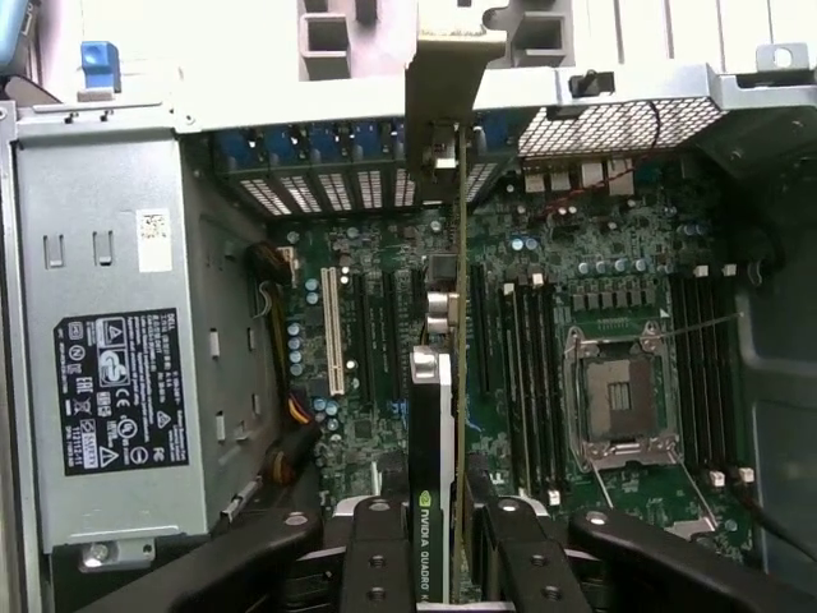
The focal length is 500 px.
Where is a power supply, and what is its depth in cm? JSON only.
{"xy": [107, 385], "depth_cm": 20.3}
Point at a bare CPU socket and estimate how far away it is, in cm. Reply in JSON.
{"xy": [619, 397], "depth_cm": 35.6}
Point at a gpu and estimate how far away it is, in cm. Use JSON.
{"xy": [432, 512], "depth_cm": 13.2}
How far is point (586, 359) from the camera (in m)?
0.355
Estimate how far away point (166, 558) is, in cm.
20.2
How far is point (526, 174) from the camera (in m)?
0.344
